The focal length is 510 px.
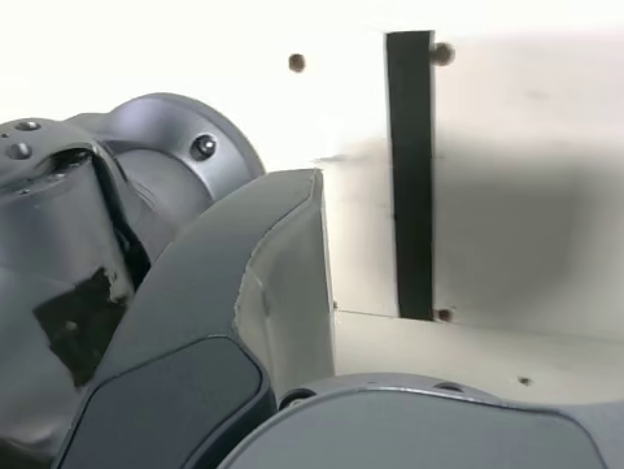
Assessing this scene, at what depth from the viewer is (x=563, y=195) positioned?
0.221 metres

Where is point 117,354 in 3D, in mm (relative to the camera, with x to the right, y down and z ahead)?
(-29, 18, 76)

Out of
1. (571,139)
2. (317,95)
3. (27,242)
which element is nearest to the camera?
(27,242)

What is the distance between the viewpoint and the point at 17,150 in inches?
6.74

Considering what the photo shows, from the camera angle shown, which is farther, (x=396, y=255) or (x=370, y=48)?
(x=396, y=255)

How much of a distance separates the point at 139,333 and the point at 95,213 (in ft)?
0.386

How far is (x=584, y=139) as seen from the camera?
8.14 inches

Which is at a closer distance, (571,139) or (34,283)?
(34,283)

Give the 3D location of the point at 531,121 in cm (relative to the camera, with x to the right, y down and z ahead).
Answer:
(9.2, -4.7, 21.0)

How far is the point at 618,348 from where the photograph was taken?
0.250 metres

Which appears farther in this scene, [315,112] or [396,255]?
[396,255]

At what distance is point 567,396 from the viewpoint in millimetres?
274

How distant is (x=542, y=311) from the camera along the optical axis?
0.252 m

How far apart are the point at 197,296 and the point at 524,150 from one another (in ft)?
0.588

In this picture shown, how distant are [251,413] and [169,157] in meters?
0.196

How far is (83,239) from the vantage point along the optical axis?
180mm

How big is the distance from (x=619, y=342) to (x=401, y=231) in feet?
0.395

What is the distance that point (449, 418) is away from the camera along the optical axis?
0.059 m

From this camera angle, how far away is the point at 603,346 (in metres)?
0.252

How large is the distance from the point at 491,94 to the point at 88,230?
167 millimetres

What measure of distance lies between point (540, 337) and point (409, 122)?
0.131m

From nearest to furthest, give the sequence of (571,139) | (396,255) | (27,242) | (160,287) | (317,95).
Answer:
(160,287) < (27,242) < (571,139) < (317,95) < (396,255)

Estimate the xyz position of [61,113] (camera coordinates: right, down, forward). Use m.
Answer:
(-0.140, -0.068, 0.282)
